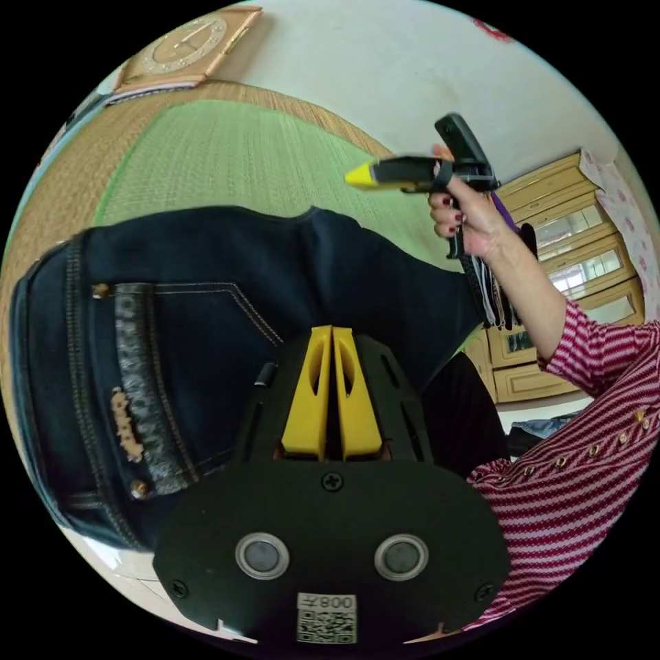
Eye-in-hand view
Question: does the camera sit more than 2.9cm from the spot at pixel [355, 475]
Options: No | Yes
Answer: Yes

Question: does the camera sit more than 7cm from the spot at pixel [280, 464]
Options: No | Yes
Answer: No

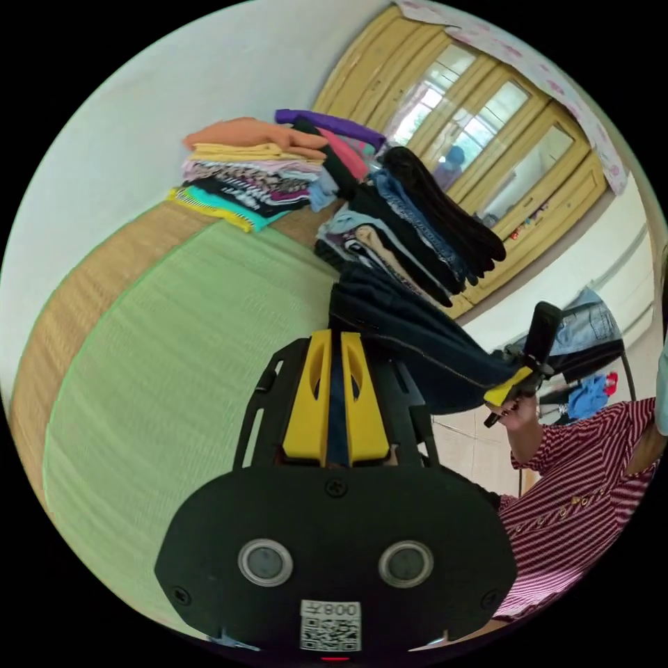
Question: does the camera sit more than 20cm from the spot at pixel [383, 239]
Options: Yes | No
Answer: Yes

Question: does the camera sit more than 30cm from the spot at pixel [232, 289]
Options: Yes | No
Answer: Yes

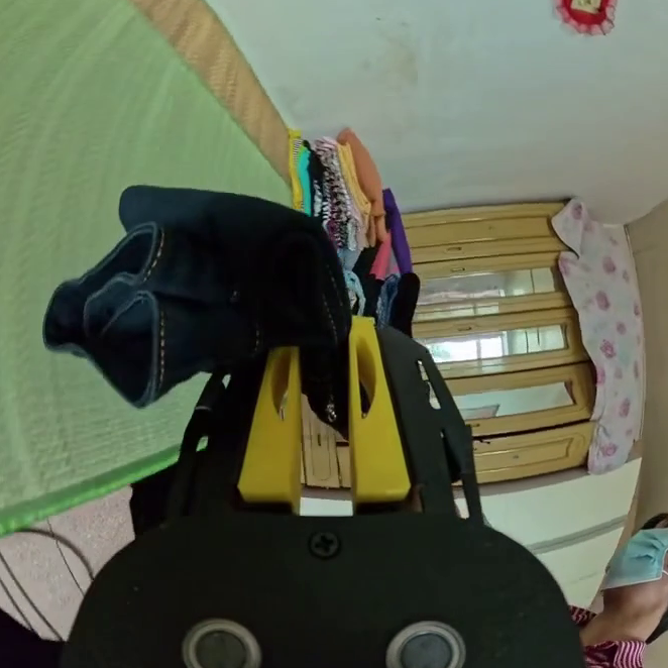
Question: does the camera sit more than 70cm from the spot at pixel [482, 466]
Options: Yes | No
Answer: Yes

Question: does the camera sit more than 300cm from the spot at pixel [435, 263]
Options: Yes | No
Answer: No

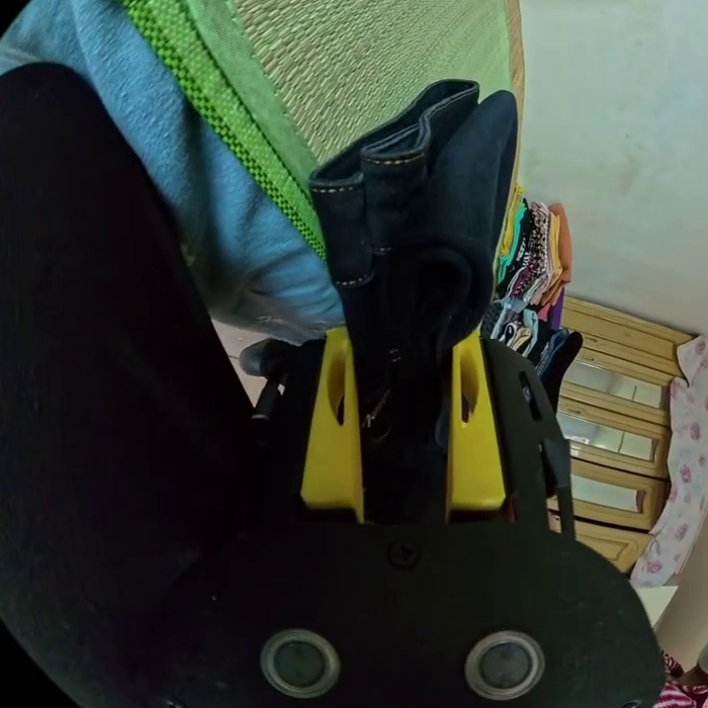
Question: does the camera sit more than 30cm from the spot at pixel [529, 152]
Options: Yes | No
Answer: Yes

Question: does the camera sit more than 30cm from the spot at pixel [553, 126]
Options: Yes | No
Answer: Yes

